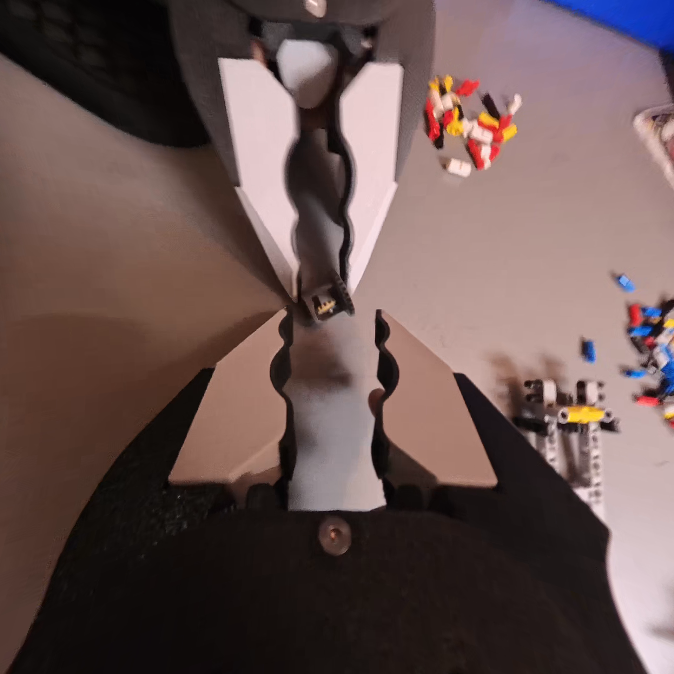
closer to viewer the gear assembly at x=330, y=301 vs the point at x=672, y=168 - The gear assembly at x=330, y=301.
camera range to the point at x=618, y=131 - 0.27 m.
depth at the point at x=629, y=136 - 0.27 m.
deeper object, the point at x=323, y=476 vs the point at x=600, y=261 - The point at x=600, y=261.
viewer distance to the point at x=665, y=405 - 0.20 m.
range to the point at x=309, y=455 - 0.15 m.
